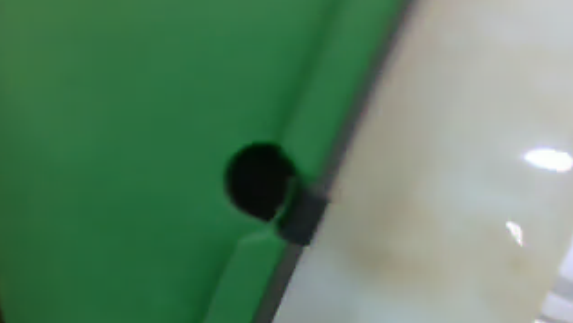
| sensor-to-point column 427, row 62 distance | 42.0 cm |
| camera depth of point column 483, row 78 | 42.2 cm |
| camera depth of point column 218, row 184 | 37.0 cm |
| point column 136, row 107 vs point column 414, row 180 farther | point column 414, row 180 |
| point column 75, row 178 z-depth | 36.9 cm |
